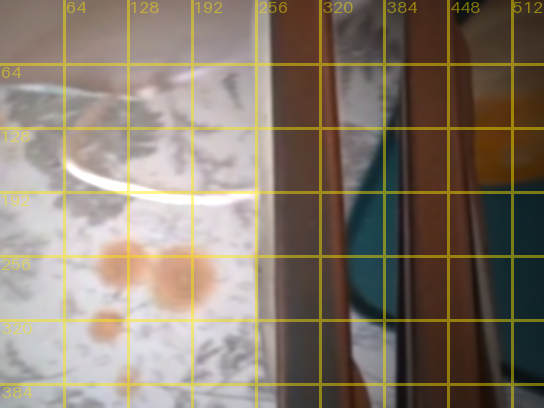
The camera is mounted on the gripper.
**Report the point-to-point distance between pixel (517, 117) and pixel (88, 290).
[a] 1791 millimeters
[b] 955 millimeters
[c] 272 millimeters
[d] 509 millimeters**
c

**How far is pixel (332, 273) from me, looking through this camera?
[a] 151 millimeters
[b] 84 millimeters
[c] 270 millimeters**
b

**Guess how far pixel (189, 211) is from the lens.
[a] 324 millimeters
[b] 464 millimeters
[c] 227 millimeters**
b

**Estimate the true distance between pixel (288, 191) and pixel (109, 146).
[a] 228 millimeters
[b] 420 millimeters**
b

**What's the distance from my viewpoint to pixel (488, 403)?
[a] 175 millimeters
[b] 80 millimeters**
b

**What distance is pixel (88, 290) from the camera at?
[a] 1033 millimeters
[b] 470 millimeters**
b

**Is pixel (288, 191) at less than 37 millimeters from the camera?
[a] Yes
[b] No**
b

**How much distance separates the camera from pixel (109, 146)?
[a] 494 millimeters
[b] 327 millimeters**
a

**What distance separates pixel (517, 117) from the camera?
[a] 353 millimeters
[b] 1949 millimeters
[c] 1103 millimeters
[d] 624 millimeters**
a

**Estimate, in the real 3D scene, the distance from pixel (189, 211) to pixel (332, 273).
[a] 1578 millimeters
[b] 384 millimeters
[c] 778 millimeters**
b

